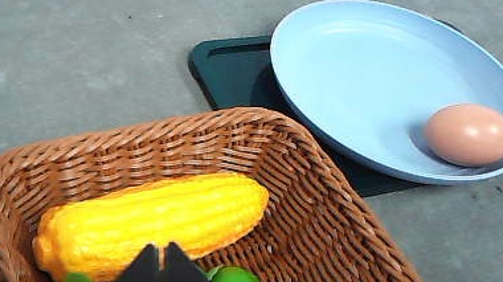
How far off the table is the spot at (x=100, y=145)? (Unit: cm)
6.4
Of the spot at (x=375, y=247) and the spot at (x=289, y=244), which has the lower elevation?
spot at (x=289, y=244)
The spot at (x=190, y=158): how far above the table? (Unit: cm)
4.4
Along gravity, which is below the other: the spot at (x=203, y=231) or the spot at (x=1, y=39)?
spot at (x=1, y=39)
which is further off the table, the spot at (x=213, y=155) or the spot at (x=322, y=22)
spot at (x=213, y=155)
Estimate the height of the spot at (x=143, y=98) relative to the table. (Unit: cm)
0.0
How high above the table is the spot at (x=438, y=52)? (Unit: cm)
1.6
